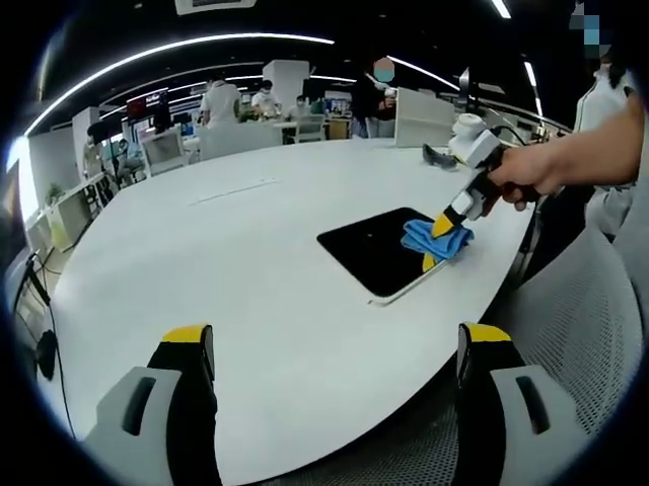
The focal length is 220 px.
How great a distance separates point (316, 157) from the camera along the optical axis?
35.99 inches

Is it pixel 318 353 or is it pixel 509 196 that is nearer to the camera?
pixel 318 353

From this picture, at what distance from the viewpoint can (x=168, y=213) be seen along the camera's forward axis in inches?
19.56

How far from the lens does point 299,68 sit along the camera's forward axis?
3489 mm

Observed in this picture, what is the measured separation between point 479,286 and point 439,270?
0.071 meters

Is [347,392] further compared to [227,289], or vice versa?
[227,289]

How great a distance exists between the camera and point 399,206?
49.2cm

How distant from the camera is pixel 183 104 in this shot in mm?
3444

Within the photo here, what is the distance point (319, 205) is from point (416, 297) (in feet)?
1.037

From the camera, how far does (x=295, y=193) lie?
1.835 ft

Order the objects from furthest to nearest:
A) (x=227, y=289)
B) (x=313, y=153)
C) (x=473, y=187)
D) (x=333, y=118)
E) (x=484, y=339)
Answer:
(x=333, y=118) > (x=313, y=153) > (x=227, y=289) > (x=473, y=187) > (x=484, y=339)

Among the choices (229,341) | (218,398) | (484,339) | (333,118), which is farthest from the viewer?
(333,118)

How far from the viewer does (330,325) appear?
23.2cm

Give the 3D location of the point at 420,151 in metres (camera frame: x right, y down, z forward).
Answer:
(0.530, -0.547, 1.148)

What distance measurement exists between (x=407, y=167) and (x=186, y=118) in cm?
549.4

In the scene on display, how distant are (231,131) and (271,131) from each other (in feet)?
0.859

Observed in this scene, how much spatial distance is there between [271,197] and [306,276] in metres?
0.319

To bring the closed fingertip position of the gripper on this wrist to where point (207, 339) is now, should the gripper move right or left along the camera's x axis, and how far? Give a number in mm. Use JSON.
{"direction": "left", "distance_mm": 59}

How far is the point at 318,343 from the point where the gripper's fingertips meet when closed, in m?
0.106

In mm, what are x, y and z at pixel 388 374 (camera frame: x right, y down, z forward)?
(55, 131, 178)

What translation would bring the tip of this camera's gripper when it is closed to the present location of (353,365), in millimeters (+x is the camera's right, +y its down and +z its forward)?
(23, 73, 65)

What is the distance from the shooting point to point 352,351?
0.202m

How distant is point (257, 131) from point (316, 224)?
3.578 ft

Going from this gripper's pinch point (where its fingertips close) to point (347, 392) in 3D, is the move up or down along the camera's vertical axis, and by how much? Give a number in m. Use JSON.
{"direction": "down", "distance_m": 0.090}

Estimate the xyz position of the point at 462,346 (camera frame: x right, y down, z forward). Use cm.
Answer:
(6.6, 5.4, 8.5)

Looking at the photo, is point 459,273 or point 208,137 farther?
point 208,137

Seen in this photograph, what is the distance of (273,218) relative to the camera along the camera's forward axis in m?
0.446
